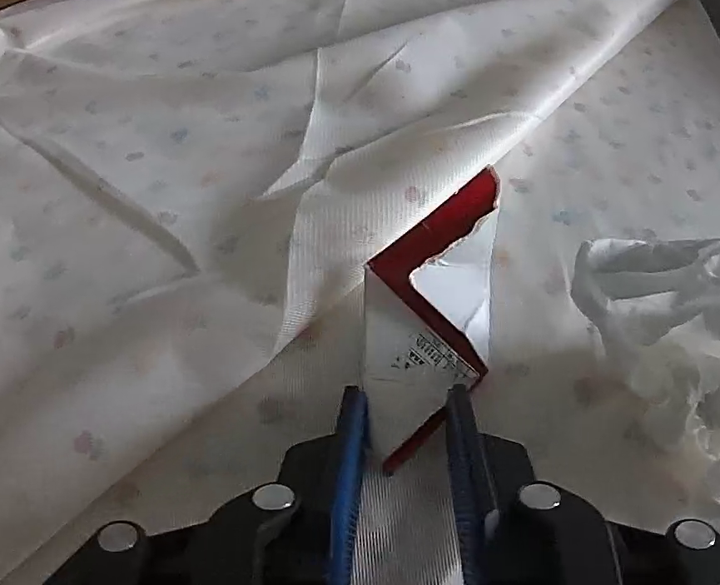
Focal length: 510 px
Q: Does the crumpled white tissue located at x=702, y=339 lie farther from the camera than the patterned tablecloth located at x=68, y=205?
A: No.
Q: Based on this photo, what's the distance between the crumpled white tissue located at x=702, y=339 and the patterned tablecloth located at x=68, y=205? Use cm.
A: 21.4 cm or so.
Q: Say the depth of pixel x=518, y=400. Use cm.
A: 13.5 cm or so.
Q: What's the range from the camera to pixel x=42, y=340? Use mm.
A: That's 140 mm.
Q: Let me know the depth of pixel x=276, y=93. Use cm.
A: Depth: 21.4 cm.
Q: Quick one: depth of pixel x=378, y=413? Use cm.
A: Estimated at 12.3 cm.
